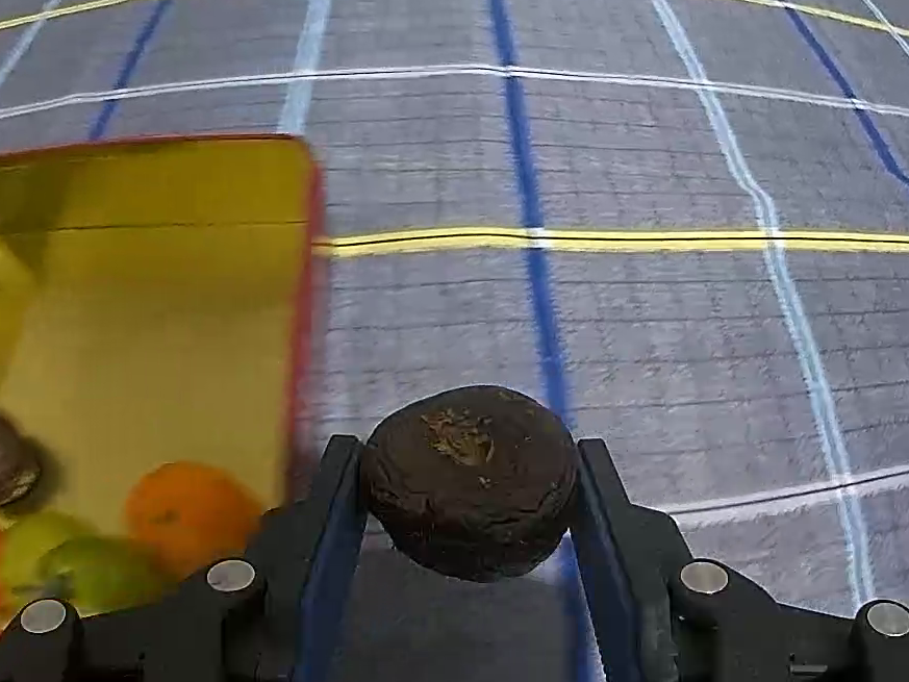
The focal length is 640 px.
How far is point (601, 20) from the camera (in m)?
0.340
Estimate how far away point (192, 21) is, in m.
0.332
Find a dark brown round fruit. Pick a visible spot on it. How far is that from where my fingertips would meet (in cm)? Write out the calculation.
Where the fingertips would meet: pixel (461, 453), depth ≈ 13.1 cm
Dark brown round fruit: pixel (470, 477), depth ≈ 9.9 cm
Forward = object depth − fingertip depth = 9.9 − 13.1 = -3.2 cm
Right of the fingertips ≈ 0.1 cm
Down from the fingertips ≈ -0.4 cm
Distance = √(forward² + right² + down²) = √((-3.2)² + 0.1² + (-0.4)²) = 3.2 cm
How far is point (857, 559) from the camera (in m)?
0.175
